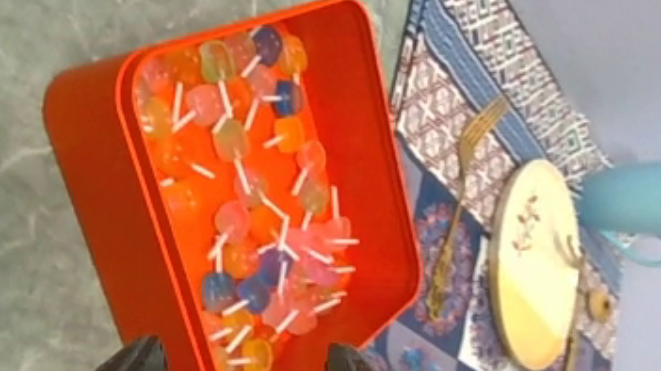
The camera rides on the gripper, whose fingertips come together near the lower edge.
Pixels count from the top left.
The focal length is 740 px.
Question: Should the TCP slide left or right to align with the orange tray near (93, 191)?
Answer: Left

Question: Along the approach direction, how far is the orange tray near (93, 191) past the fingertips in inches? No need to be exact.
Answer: 6 inches

